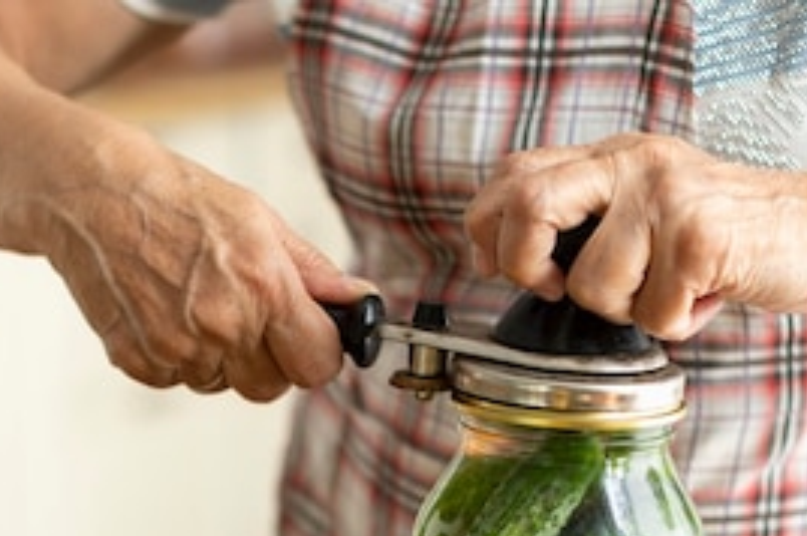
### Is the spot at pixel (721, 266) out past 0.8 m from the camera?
yep

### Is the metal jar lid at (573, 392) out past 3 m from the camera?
nope

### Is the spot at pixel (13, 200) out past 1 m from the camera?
yep

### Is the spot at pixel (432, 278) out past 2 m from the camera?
nope

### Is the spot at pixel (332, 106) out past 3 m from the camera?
nope

